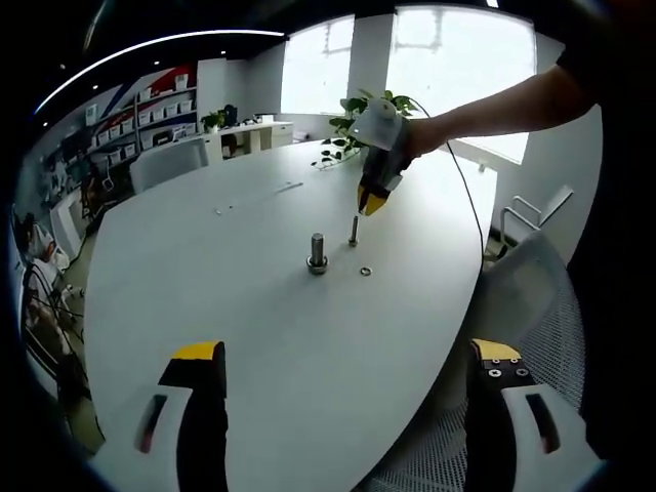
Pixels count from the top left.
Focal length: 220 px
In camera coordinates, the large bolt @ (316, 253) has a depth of 33 cm.
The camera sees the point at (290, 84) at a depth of 305 cm.
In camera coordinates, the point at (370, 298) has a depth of 32 cm.
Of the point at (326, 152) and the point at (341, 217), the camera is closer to the point at (341, 217).
